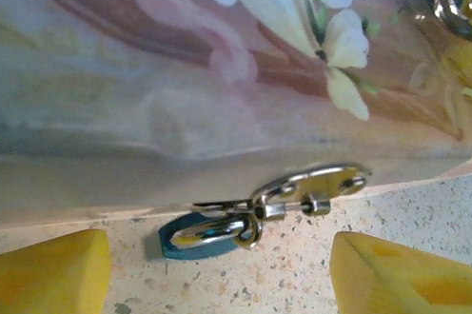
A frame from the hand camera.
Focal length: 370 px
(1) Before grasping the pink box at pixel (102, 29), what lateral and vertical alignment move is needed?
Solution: The gripper is lined up with the pink box at pixel (102, 29) once it moves 12 mm to the left and 63 mm up.
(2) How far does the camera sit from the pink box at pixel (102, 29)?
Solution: The pink box at pixel (102, 29) is at a depth of 38 mm.
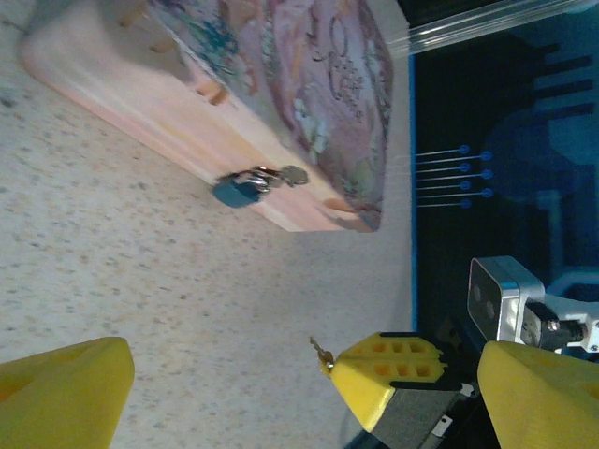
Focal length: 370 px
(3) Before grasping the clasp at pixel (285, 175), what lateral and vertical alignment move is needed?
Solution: The gripper is lined up with the clasp at pixel (285, 175) once it moves 11 mm to the left and 3 mm up.
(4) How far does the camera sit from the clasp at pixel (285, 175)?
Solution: The clasp at pixel (285, 175) is at a depth of 209 mm.
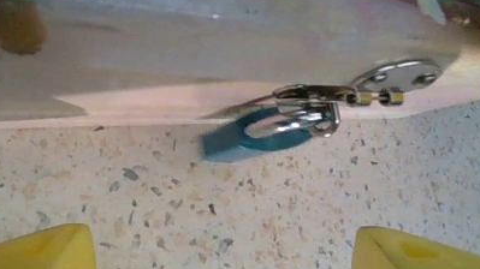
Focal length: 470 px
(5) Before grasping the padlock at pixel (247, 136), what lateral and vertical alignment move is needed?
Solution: The gripper is lined up with the padlock at pixel (247, 136) once it moves 6 mm to the right and 4 mm up.
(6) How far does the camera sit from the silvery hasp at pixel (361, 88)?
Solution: The silvery hasp at pixel (361, 88) is at a depth of 101 mm.
